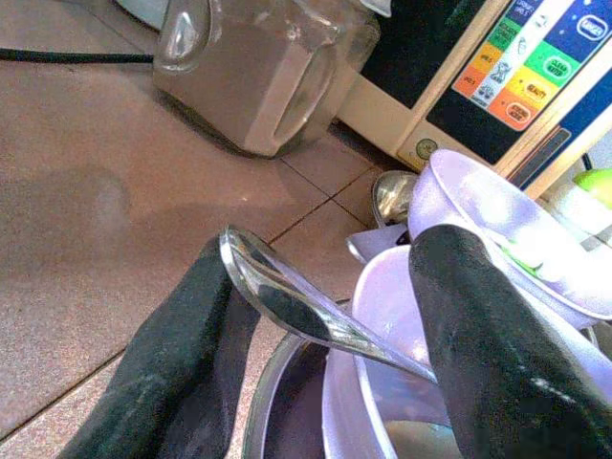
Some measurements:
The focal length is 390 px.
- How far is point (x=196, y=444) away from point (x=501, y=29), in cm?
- Somewhere around 32.3 cm.
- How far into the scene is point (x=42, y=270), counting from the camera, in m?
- Estimated at 0.145 m.
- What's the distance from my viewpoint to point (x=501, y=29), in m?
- 0.278 m, roughly.
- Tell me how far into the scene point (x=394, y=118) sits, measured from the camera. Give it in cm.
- About 33.4 cm.
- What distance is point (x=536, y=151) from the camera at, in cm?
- It's about 30.2 cm away.
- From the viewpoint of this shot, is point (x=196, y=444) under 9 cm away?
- yes
